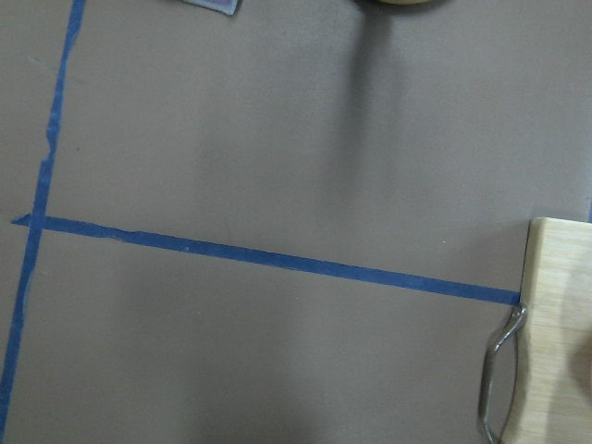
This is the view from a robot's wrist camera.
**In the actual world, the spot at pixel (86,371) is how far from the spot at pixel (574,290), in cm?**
35.3 centimeters

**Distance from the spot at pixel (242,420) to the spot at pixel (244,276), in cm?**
10.5 centimeters

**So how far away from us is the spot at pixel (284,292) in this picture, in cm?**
31.2 centimeters

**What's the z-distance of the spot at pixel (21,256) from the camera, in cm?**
31.7 centimeters

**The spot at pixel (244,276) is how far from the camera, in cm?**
31.3 centimeters

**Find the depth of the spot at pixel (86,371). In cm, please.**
31.5 centimeters

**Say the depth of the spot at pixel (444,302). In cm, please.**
30.9 centimeters

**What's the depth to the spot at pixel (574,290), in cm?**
29.4 centimeters

